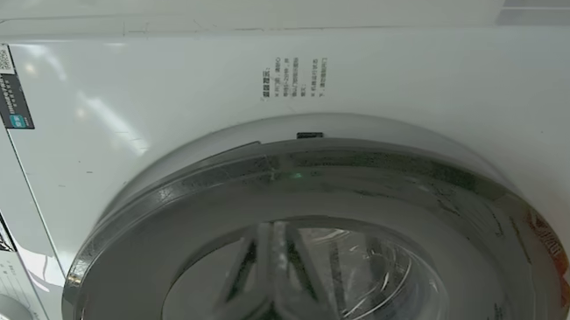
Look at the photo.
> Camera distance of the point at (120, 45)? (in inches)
12.6 inches
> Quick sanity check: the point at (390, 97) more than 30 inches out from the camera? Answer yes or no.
no
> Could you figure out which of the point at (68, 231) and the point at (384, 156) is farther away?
the point at (68, 231)
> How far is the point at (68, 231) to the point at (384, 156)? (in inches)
11.8 inches
